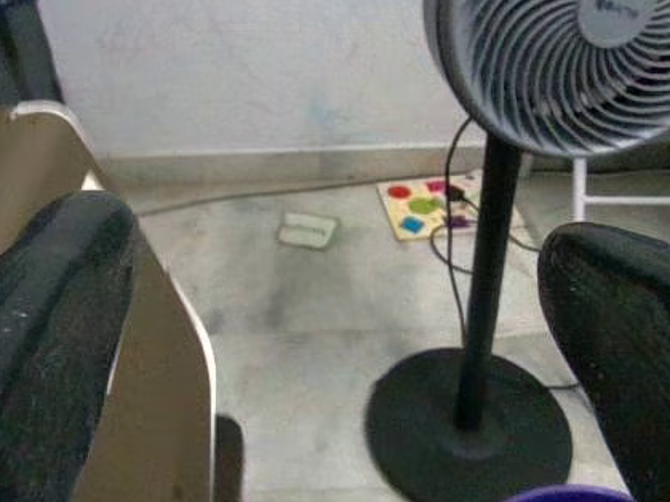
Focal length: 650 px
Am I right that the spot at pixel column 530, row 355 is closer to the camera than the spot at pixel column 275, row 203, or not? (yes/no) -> Yes.
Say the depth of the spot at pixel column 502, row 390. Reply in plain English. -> The spot at pixel column 502, row 390 sits about 100.6 cm away.
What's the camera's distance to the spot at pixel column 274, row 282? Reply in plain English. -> Estimated at 121.3 cm.
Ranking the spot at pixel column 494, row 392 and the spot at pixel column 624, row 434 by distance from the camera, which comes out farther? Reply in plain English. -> The farther one is the spot at pixel column 494, row 392.
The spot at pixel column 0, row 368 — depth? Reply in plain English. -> Looks like 6.0 cm.
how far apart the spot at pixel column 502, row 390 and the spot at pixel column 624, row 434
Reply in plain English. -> About 96.4 cm.
